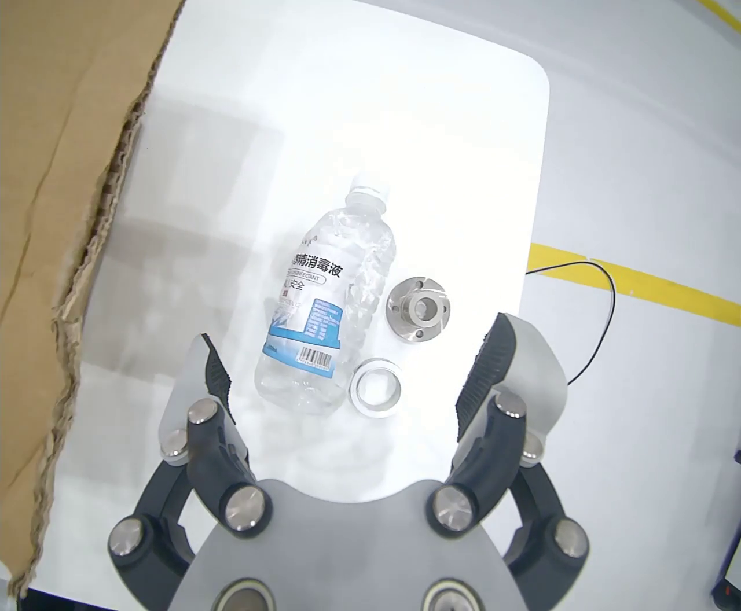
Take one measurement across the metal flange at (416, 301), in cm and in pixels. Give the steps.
Real size ≈ 5.8 cm
Edge pixels: (415, 277), (420, 342)
Apparent size = √((420 − 415)² + (342 − 277)²) = 65 px
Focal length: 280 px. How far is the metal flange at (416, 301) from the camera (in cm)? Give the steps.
Distance from the camera = focal length × real size ÷ apparent size = 280 × 5.8 ÷ 65 = 25.0 cm
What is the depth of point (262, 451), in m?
0.237
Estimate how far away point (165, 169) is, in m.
0.226
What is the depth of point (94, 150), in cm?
8.2
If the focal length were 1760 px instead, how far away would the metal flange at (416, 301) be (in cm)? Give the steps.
Distance from the camera = focal length × real size ÷ apparent size = 1760 × 5.8 ÷ 65 = 157.0 cm
